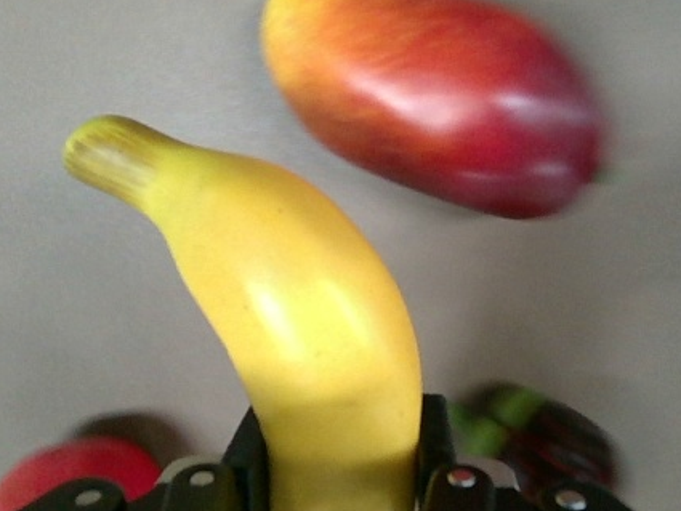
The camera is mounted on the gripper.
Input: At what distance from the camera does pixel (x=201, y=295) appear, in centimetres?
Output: 14.1 cm
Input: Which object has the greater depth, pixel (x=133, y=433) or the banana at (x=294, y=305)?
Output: pixel (x=133, y=433)
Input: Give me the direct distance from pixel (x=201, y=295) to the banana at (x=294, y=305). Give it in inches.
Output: 1.0 in
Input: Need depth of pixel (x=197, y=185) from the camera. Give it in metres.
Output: 0.141 m
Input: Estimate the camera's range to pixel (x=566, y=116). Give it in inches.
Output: 7.0 in
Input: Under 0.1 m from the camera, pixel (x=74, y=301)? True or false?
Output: false
